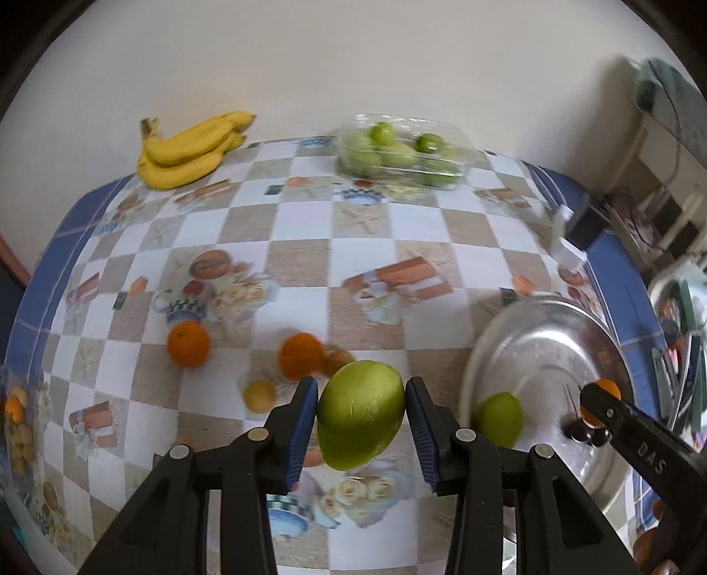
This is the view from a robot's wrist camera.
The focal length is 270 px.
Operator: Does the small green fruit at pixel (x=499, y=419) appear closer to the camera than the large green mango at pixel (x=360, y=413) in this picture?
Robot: Nope
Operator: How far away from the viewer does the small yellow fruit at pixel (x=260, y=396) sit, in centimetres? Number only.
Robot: 18.4
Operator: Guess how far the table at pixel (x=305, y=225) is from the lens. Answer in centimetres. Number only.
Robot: 28.8
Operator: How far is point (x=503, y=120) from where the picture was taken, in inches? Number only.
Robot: 13.9
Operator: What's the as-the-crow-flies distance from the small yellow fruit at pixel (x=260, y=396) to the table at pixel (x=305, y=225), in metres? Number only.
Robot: 0.190
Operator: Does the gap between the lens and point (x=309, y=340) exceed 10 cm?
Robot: Yep
